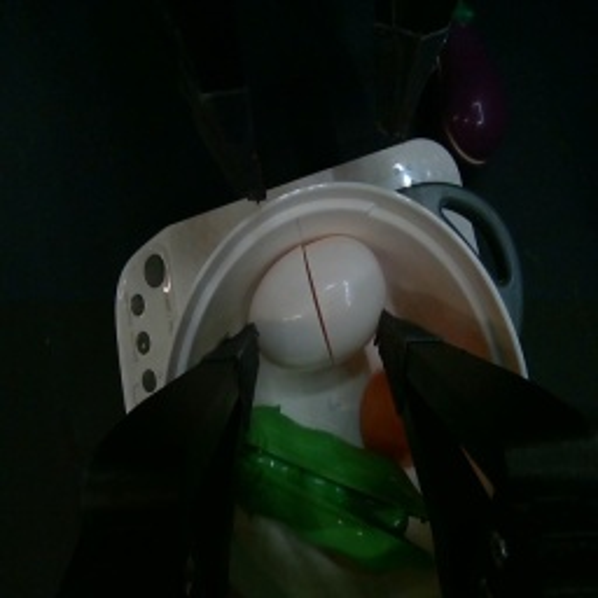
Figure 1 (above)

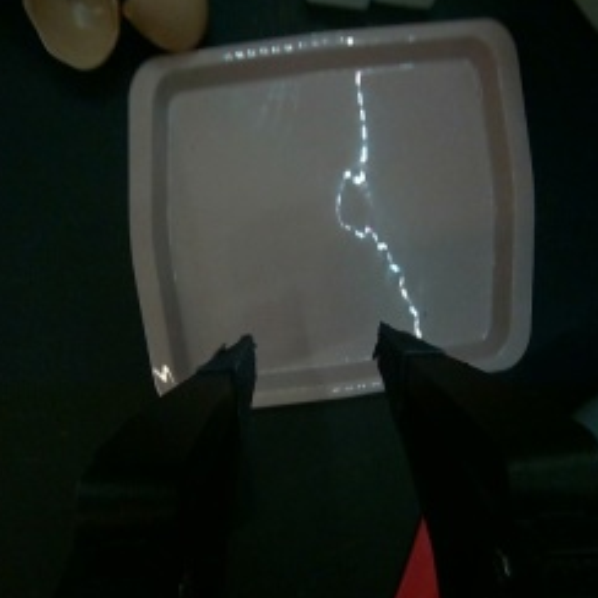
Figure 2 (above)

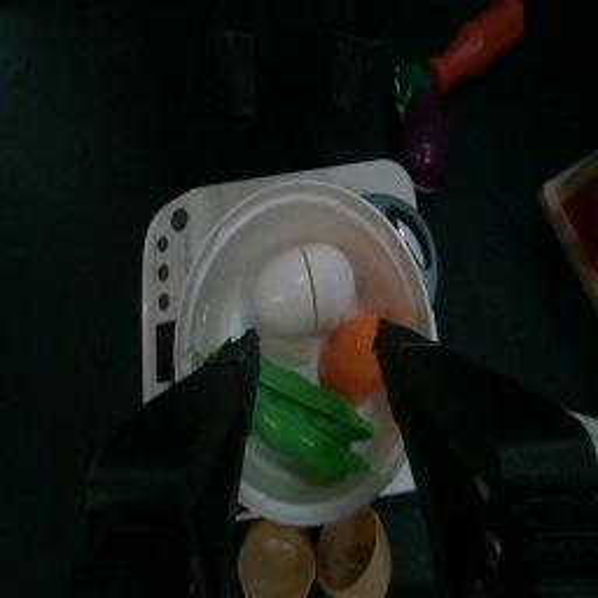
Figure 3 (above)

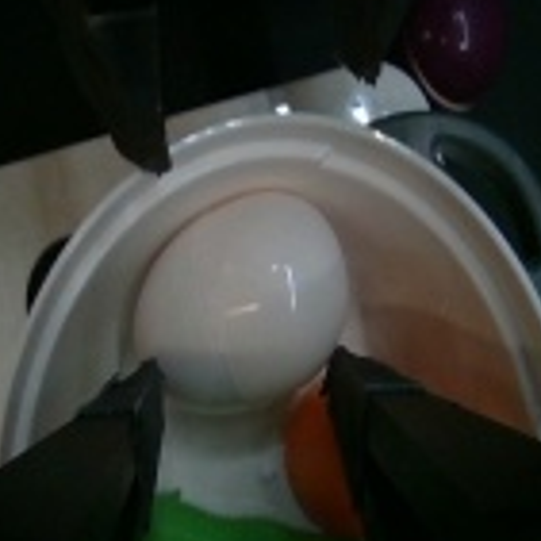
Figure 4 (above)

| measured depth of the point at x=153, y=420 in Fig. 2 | 8.8 cm |
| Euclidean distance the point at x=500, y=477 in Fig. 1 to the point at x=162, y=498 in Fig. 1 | 6.7 cm |
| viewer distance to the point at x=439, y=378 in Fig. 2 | 10.0 cm |
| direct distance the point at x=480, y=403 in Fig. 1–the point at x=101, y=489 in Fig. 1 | 8.2 cm |
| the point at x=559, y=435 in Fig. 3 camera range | 7.2 cm |
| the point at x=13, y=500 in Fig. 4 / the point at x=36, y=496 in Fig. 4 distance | 0.3 cm |
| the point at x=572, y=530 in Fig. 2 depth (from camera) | 6.9 cm |
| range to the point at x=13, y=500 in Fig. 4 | 7.8 cm |
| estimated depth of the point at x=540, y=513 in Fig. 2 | 7.0 cm |
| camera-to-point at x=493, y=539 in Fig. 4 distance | 7.4 cm |
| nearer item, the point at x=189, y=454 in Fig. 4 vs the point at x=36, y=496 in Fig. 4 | the point at x=36, y=496 in Fig. 4 |
